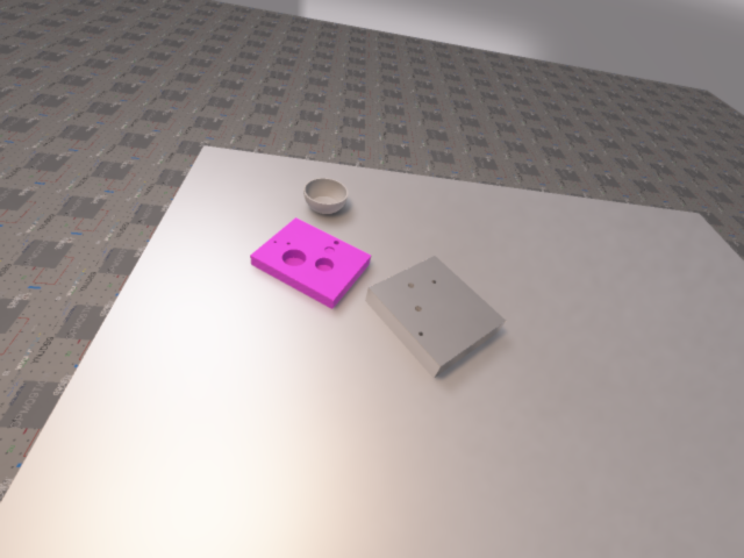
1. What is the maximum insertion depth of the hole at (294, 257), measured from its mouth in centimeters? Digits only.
1.8
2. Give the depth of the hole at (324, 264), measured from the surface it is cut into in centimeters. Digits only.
1.6
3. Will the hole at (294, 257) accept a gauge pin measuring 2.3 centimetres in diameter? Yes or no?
Yes.
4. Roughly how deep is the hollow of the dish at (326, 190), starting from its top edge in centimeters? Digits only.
3.0
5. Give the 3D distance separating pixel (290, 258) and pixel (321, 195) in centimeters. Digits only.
17.0
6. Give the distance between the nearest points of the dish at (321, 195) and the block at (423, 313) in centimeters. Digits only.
17.3
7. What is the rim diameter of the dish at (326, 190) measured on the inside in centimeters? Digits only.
7.2
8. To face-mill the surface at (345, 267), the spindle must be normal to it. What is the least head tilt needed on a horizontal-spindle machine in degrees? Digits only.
90
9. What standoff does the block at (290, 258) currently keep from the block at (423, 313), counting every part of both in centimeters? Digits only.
3.0
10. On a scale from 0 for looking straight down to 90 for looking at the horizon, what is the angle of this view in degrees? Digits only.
43
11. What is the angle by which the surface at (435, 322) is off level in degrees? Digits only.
0
